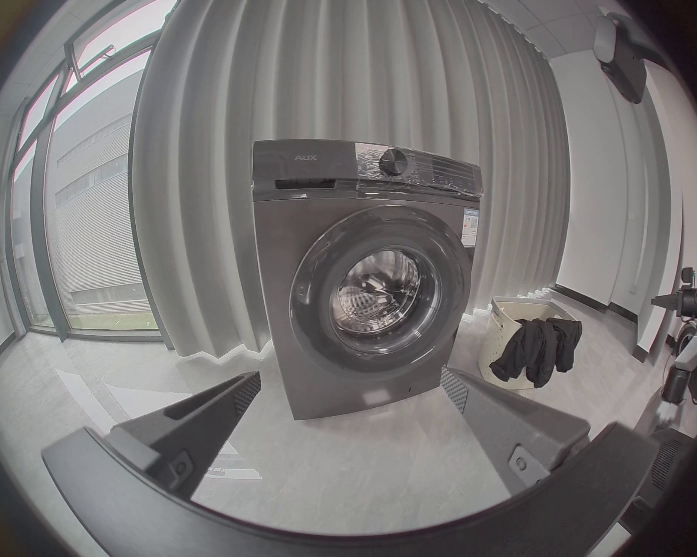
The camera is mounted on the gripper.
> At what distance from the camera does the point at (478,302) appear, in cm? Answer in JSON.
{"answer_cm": 129.1}
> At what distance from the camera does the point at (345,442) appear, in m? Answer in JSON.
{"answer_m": 0.525}
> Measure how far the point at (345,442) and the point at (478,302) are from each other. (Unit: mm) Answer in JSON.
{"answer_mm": 1312}
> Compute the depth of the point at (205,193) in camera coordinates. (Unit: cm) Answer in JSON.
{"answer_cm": 65.9}
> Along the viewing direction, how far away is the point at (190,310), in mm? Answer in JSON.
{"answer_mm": 784}
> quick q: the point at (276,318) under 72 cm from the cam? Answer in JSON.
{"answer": true}
